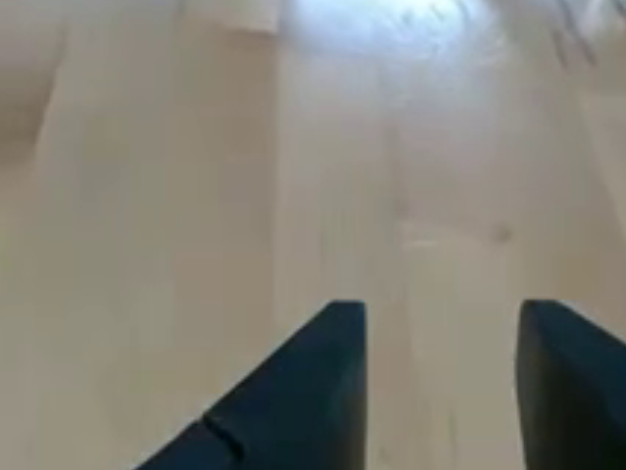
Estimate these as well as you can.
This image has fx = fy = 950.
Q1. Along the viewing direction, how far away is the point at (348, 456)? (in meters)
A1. 0.087 meters.

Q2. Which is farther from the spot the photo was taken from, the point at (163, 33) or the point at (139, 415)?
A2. The point at (163, 33).

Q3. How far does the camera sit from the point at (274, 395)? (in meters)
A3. 0.081 meters.

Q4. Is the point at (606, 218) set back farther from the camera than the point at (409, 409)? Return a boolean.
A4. True

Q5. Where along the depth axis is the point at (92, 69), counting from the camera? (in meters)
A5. 0.413 meters.

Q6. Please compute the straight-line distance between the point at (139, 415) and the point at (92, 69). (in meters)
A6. 0.176 meters.

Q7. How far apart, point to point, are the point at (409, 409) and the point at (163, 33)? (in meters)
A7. 0.219 meters.

